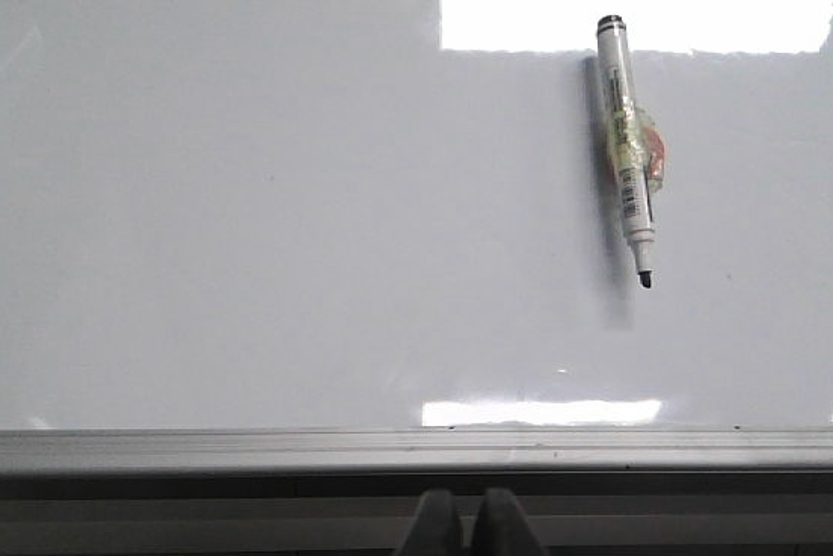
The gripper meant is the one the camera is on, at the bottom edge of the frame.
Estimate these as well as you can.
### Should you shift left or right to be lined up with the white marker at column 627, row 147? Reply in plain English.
The white marker at column 627, row 147 is positioned to the gripper's right.

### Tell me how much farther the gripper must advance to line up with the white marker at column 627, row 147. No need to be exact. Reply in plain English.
Along the gripper's pointing direction, the white marker at column 627, row 147 lies ahead of the fingertips by 26 cm.

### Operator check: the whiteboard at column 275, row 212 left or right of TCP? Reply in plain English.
To center on the whiteboard at column 275, row 212, the arm must translate left.

